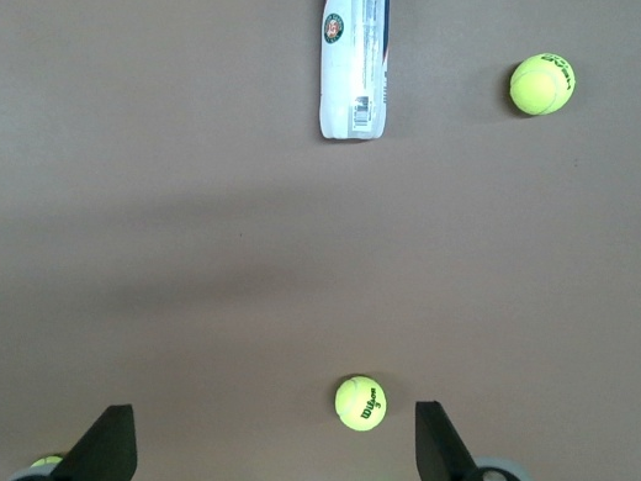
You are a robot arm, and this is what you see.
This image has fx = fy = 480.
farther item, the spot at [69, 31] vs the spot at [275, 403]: The spot at [275, 403].
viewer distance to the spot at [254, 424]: 689 millimeters.
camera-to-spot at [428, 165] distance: 601 millimeters.
